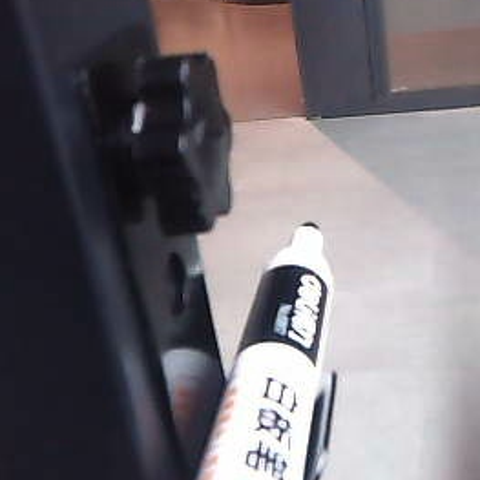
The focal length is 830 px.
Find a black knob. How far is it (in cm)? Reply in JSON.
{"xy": [177, 126], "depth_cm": 10.0}
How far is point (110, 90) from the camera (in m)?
0.100
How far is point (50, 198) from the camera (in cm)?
9.7
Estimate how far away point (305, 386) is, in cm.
13.8
